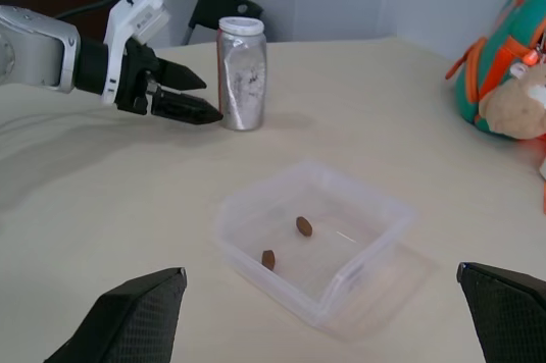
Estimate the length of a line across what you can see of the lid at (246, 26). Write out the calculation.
Physical size ≈ 4.5 cm
Edge pixels: (219, 26), (263, 26)
Size in pixels = 263 - 219 = 44 px
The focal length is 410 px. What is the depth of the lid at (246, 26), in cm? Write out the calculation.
Depth = focal length · physical size / size in pixels = 410 · 4.5 / 44 = 41.9 cm
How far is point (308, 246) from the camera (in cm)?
31.8
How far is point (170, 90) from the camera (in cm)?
45.3
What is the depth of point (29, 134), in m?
0.404
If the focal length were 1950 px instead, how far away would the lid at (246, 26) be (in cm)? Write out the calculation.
Depth = focal length · physical size / size in pixels = 1950 · 4.5 / 44 = 199.4 cm
